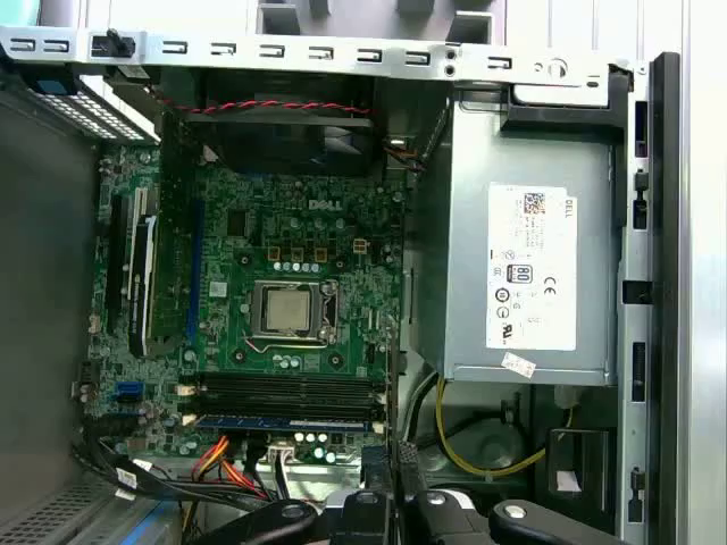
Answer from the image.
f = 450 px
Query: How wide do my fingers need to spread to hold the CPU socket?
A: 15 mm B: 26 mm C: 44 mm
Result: C
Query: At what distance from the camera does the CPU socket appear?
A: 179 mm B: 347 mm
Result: B
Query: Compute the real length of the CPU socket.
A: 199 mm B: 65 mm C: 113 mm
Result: B
